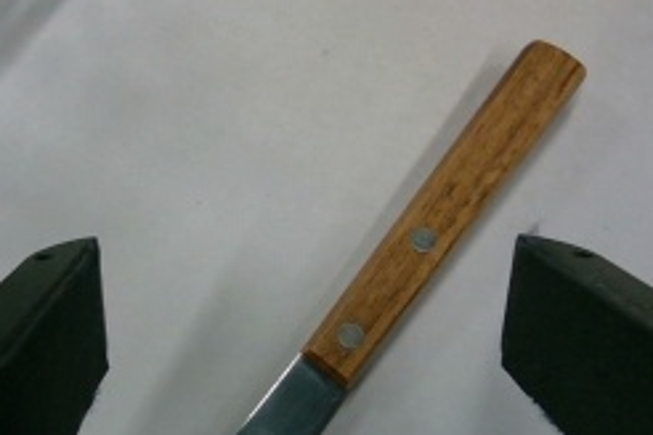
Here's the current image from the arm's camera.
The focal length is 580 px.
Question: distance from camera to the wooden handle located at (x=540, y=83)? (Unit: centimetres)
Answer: about 14.0 cm

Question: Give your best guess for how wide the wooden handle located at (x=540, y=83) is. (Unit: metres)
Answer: about 0.014 m

